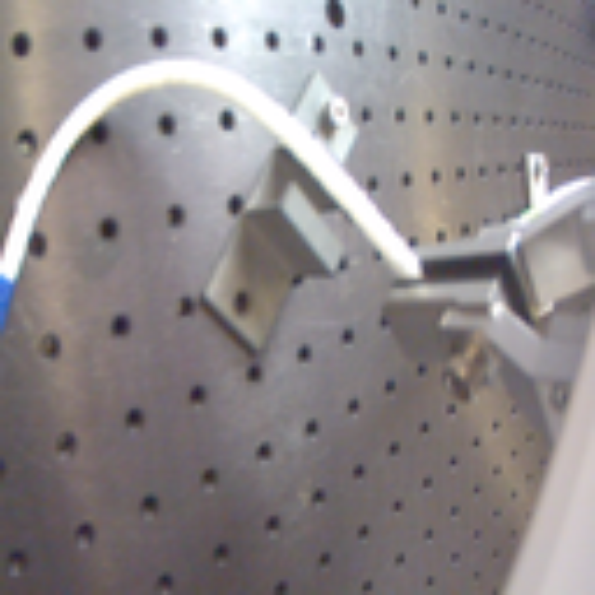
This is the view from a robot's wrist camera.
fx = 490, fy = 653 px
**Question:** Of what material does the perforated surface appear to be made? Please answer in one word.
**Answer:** Metal

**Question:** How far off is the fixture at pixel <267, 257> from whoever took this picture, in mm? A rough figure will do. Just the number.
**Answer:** 190

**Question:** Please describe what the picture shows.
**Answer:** The picture shows a white cable arching over a grey perforated board, with one end blue and the other at a gripper, and an angled bracket mounted on the board.

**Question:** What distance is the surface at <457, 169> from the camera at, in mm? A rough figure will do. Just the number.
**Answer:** 277

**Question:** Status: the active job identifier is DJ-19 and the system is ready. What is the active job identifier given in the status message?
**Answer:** The active job identifier is DJ-19.

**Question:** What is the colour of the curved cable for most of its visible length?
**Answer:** The curved cable is white for most of its visible length.

